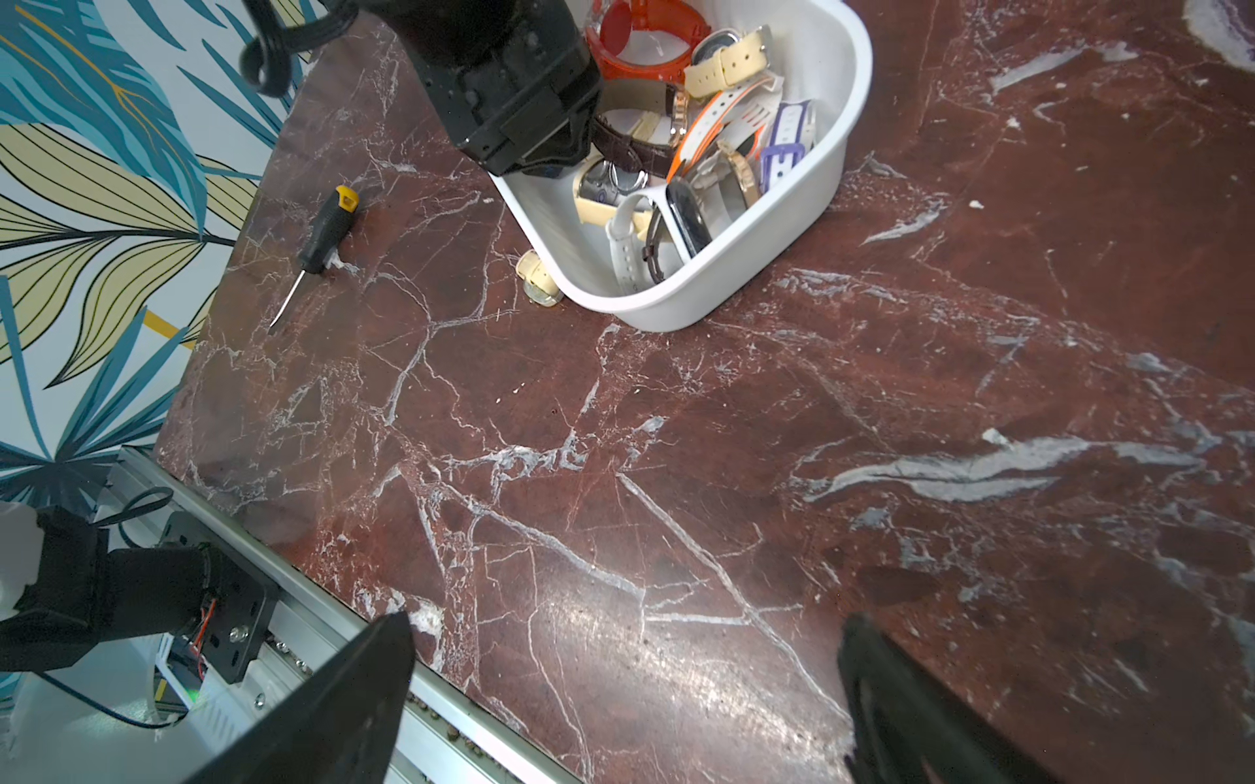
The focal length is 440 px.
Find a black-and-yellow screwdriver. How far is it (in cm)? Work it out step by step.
Pixel: (333, 221)
Endpoints: (270, 332), (352, 189)
Size in pixels = √((352 − 270)² + (332 − 189)²) = 165 px
Real size ≈ 16.0 cm
Distance = focal length × real size / size in pixels = 440 × 16.0 / 165 = 42.7 cm
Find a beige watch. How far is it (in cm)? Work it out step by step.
Pixel: (738, 61)
Endpoints: (685, 89), (767, 46)
Size in pixels = √((767 − 685)² + (89 − 46)²) = 93 px
Real size ≈ 4.4 cm
Distance = focal length × real size / size in pixels = 440 × 4.4 / 93 = 20.8 cm
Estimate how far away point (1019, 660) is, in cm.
16.2
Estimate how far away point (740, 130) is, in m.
0.227
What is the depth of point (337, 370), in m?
0.392
